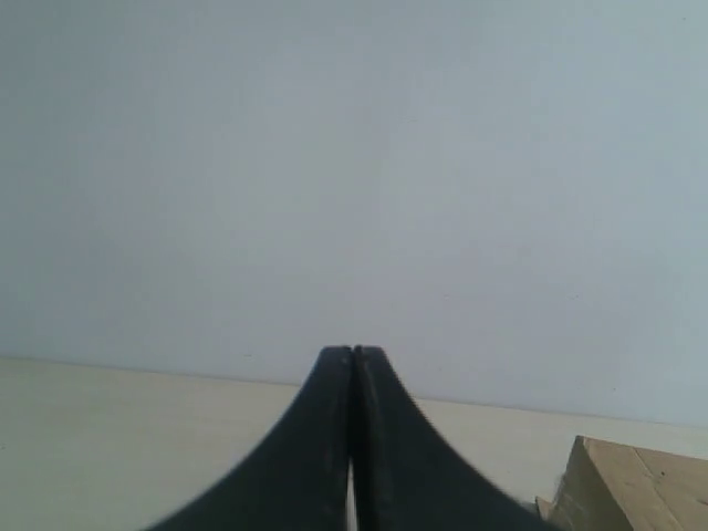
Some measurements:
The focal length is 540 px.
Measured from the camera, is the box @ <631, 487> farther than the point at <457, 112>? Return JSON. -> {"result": false}
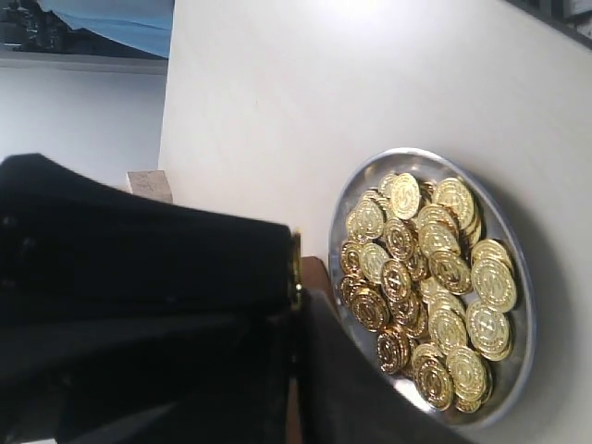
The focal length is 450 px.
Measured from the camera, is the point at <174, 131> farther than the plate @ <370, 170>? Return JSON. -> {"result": true}
